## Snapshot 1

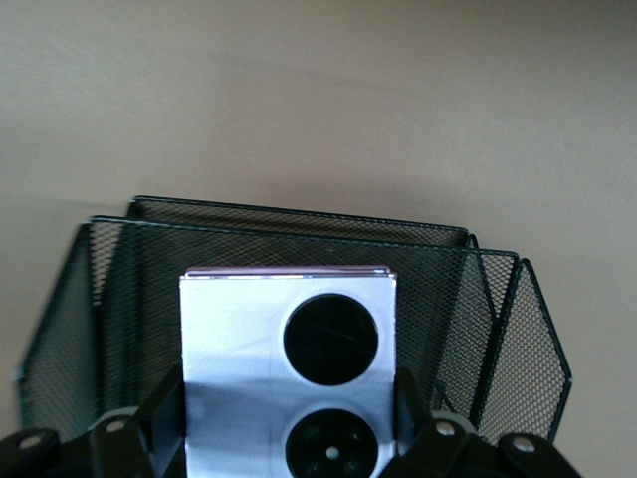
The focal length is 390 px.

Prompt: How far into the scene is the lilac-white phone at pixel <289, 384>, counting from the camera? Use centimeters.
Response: 13.4

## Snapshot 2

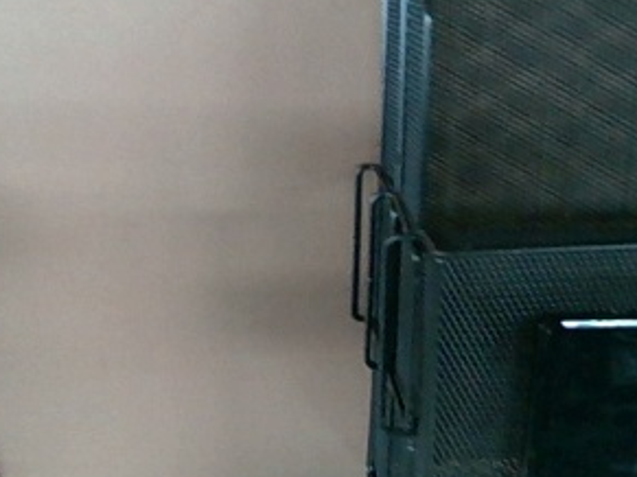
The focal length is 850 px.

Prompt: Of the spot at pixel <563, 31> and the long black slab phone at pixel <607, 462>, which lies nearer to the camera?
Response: long black slab phone at pixel <607, 462>

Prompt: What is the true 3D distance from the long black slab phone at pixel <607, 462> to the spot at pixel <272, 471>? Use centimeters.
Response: 21.4

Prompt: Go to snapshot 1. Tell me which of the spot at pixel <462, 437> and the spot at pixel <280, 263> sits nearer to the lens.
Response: spot at pixel <462, 437>

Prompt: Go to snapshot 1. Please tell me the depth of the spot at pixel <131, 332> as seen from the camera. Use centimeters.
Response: 26.9

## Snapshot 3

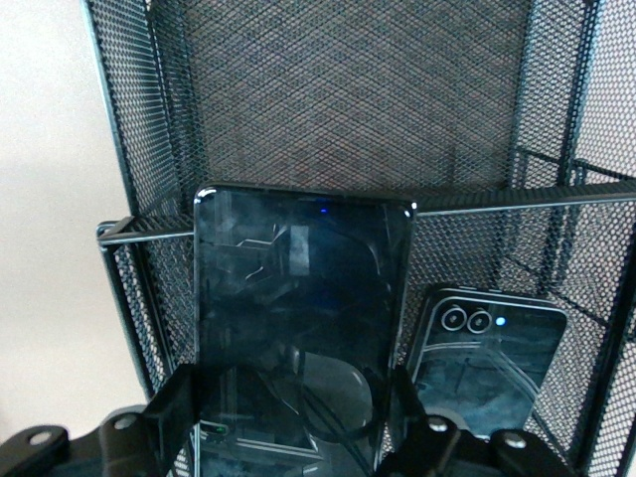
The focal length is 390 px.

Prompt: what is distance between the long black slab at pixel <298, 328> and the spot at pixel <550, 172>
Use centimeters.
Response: 21.8

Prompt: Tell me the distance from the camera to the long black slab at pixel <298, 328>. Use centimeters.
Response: 13.5

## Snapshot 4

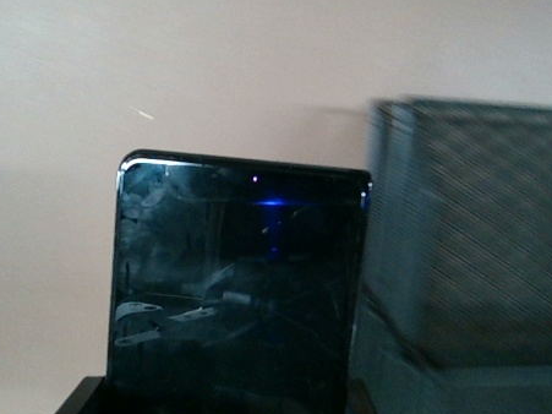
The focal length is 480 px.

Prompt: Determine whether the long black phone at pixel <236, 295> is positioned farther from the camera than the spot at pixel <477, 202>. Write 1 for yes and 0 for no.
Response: 0

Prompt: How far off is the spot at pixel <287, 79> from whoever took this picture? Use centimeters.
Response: 35.3

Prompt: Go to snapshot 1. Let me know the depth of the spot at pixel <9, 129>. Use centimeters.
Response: 23.1

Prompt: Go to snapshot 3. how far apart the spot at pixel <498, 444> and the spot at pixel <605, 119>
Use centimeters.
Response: 19.3

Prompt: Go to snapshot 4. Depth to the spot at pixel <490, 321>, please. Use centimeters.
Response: 40.9

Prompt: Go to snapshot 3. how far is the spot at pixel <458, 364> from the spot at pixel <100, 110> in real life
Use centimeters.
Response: 27.7

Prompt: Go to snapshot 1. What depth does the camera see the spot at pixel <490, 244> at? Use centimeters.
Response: 30.6

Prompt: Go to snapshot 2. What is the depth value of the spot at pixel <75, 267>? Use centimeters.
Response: 47.3

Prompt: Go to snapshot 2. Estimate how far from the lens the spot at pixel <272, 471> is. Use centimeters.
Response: 52.2

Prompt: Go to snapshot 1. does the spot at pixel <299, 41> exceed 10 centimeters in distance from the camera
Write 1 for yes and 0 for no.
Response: 1

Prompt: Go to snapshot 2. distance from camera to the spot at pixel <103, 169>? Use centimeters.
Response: 45.8

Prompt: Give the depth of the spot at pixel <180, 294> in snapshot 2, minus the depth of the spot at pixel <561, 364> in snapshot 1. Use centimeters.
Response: 28.9

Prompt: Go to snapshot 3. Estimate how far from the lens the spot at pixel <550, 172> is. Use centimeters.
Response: 25.8

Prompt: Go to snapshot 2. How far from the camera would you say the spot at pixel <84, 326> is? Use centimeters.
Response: 48.4

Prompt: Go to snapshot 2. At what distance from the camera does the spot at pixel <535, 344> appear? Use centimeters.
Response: 36.4

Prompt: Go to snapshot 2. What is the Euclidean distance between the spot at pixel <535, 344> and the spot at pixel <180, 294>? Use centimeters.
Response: 20.7

